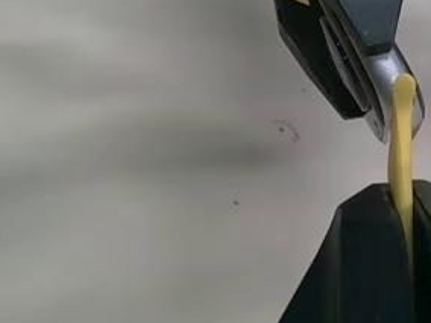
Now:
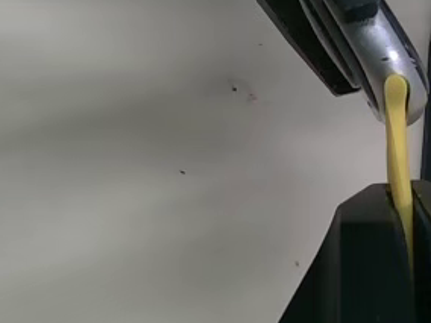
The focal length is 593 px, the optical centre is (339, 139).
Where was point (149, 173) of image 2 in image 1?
[211, 200]
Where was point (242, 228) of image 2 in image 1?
[291, 252]
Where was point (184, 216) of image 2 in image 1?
[241, 239]
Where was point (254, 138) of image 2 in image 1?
[301, 173]
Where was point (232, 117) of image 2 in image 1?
[283, 153]
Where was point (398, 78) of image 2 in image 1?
moved
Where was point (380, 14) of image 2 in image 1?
moved
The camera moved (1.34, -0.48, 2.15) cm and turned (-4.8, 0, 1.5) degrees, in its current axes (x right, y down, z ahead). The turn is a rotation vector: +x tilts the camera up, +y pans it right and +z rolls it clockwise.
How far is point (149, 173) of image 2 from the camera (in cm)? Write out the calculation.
In image 1: (211, 200)
Lens distortion: small
Without the rotation = (211, 200) rotated by (4.8, 0, -1.5) degrees = (213, 153)
Disparity in x = 213 - 149 = 64 px
Pixels from centre = 213 - 339 = -126 px
Depth = (focal length · move right - pixels from centre · move ahead) / disparity = (593 · 1.34 - (-126) · 2.15) / 64 = (794.62 - (-270.9)) / 64 = 1065.52 / 64 = 16.6 cm
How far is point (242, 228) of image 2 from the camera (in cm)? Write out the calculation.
In image 1: (291, 252)
Lens distortion: small
Without the rotation = (291, 252) rotated by (4.8, 0, -1.5) degrees = (294, 202)
Disparity in x = 294 - 242 = 52 px
Pixels from centre = 294 - 339 = -45 px
Depth = (focal length · move right - pixels from centre · move ahead) / disparity = (593 · 1.34 - (-45) · 2.15) / 52 = (794.62 - (-96.75)) / 52 = 891.37 / 52 = 17.1 cm
